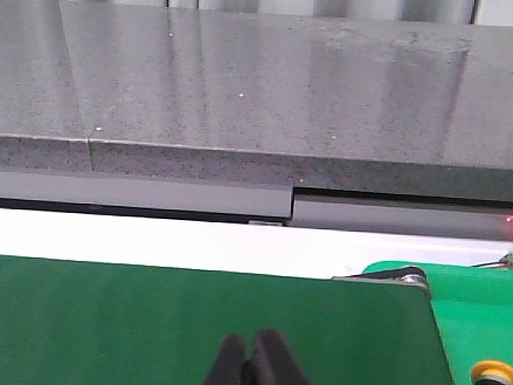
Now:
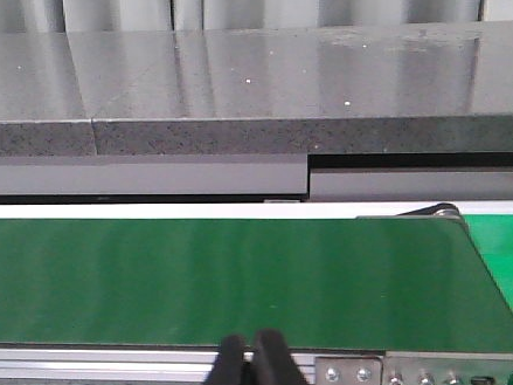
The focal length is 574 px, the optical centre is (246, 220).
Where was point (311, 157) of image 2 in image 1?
[296, 188]
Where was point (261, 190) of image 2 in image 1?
[246, 211]
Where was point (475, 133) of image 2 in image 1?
[449, 181]
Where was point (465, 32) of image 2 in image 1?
[456, 40]
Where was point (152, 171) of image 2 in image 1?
[144, 188]
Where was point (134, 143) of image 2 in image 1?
[129, 164]
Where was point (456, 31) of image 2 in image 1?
[447, 37]
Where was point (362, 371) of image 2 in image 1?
out of view
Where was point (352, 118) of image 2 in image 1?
[337, 158]
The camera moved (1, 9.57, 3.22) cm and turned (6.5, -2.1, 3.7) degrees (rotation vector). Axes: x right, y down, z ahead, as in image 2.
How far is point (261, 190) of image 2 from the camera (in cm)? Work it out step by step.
In image 1: (246, 211)
Lens distortion: small
Corrected for the turn = (246, 211) rotated by (-6.5, 2.1, -3.7) degrees = (269, 276)
Disparity in y = 276 − 190 = 86 px
Pixels from centre = 276 − 220 = 56 px
Depth = (focal length × move down − pixels from centre × move ahead) ÷ disparity = (574 × 9.57 − 56 × 3.22) ÷ 86 = (5493.18 − 180.32) ÷ 86 = 5312.86 ÷ 86 = 61.8 cm
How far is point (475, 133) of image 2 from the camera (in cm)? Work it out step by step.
In image 1: (449, 181)
Lens distortion: small
Corrected for the turn = (449, 181) rotated by (-6.5, 2.1, -3.7) degrees = (472, 232)
Disparity in y = 232 − 133 = 99 px
Pixels from centre = 232 − 220 = 12 px
Depth = (focal length × move down − pixels from centre × move ahead) ÷ disparity = (574 × 9.57 − 12 × 3.22) ÷ 99 = (5493.18 − 38.64) ÷ 99 = 5454.54 ÷ 99 = 55.1 cm
